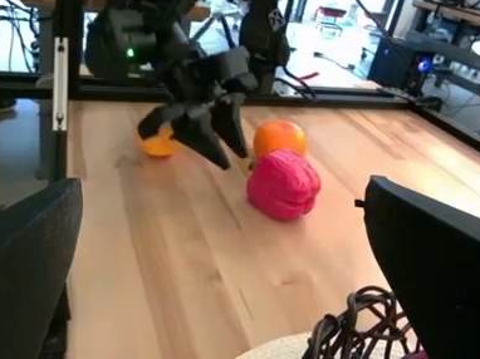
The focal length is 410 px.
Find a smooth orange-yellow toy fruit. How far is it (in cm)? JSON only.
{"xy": [279, 134], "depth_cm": 57.8}
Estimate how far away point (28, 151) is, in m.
2.151
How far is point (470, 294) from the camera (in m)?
0.072
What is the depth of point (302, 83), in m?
0.891
